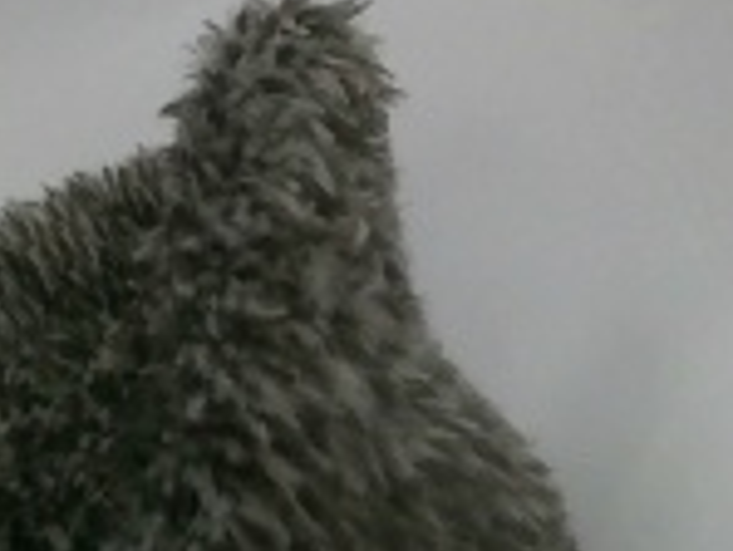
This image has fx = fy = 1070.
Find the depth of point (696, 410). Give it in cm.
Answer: It's roughly 16.2 cm from the lens.
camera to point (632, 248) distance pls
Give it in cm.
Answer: Maybe 17.5 cm.
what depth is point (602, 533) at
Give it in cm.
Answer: It's roughly 15.0 cm from the lens.
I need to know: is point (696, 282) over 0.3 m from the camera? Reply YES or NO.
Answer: NO
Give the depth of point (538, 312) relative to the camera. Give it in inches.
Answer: Around 6.6 in.
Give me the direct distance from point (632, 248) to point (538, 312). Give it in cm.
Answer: 2.1 cm
